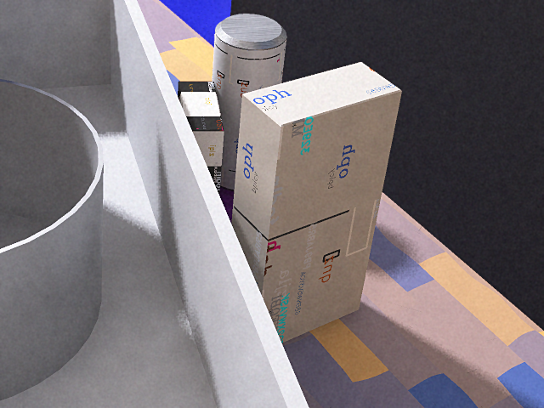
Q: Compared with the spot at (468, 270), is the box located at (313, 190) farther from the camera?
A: No
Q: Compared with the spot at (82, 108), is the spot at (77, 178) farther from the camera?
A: No
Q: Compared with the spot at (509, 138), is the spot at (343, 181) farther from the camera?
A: No
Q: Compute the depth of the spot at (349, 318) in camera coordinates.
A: 26.4 in
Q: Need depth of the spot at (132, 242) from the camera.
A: 27.9 in
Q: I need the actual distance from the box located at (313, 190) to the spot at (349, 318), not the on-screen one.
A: 5.3 in
